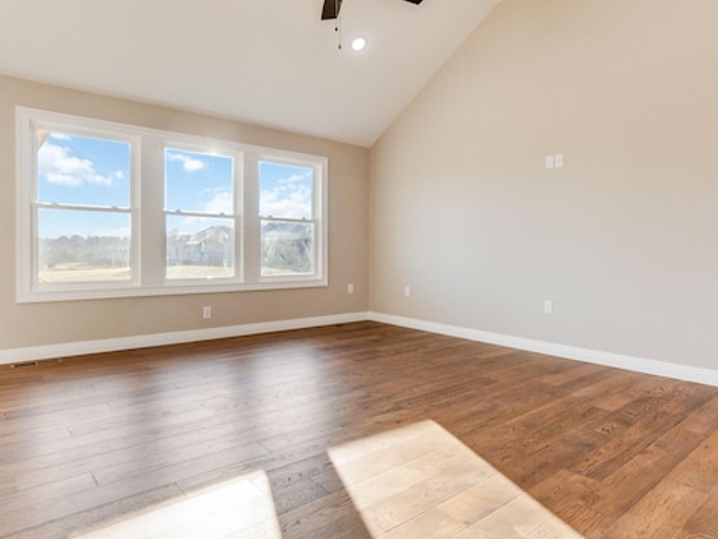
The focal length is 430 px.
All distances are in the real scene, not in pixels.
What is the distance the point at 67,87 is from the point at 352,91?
9.16 ft

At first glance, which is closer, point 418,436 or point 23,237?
point 418,436

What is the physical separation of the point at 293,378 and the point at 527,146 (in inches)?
124

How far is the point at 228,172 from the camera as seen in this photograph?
509 cm

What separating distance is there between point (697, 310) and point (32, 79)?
5777 millimetres

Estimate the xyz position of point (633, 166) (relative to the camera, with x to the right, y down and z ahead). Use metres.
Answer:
(2.28, -0.86, 3.52)

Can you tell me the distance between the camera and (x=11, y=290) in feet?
12.6

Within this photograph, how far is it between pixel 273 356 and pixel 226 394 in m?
1.08

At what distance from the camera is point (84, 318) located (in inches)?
164

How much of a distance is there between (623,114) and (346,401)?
3.25 meters

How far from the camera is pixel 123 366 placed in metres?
3.72

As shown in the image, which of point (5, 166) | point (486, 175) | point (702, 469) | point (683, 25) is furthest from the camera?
point (486, 175)

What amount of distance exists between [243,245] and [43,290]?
194 centimetres

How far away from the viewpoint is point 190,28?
12.5ft

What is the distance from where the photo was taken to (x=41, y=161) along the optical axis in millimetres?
4035

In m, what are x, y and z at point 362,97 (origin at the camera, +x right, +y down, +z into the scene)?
(0.04, -2.05, 5.18)

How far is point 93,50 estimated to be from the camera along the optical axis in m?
3.73

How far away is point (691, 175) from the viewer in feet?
10.5

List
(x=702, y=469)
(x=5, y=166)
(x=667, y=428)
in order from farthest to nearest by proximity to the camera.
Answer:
(x=5, y=166), (x=667, y=428), (x=702, y=469)

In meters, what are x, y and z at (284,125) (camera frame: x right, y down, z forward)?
(-0.89, -1.73, 5.25)

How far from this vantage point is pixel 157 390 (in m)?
3.09

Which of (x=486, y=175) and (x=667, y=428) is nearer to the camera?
(x=667, y=428)

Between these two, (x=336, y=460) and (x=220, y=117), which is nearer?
(x=336, y=460)
